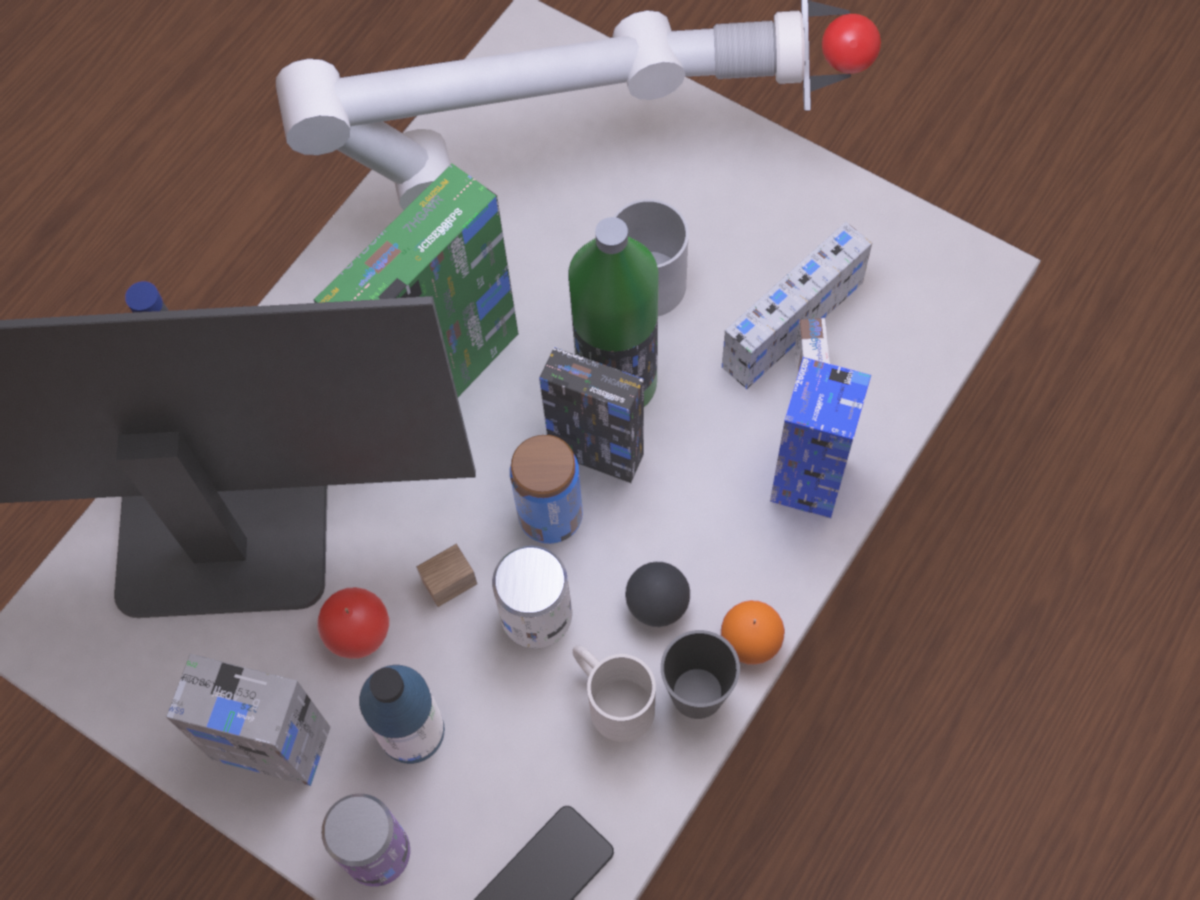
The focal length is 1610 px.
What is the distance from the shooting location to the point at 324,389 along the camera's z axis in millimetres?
1392

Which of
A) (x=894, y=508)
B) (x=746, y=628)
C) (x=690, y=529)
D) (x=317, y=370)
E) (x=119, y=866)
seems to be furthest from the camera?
(x=894, y=508)

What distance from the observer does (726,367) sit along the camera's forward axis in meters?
1.764

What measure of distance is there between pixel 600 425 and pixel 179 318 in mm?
487

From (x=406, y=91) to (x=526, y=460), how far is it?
38.5cm

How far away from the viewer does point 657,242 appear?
1.813 m

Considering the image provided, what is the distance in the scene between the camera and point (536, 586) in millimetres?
1562

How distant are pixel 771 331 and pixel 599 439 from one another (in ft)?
0.715

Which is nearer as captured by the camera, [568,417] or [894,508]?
[568,417]

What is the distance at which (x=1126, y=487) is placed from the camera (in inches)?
93.85

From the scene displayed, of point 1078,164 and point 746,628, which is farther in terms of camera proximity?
point 1078,164

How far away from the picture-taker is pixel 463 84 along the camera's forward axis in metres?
1.621

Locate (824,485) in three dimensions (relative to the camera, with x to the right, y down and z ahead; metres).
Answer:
(0.227, 0.036, 1.628)

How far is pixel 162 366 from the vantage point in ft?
4.394

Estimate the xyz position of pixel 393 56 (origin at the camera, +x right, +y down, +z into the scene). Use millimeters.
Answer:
(-351, -669, 2741)

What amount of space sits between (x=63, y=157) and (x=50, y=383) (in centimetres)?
145.0

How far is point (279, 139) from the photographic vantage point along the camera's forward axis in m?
2.678
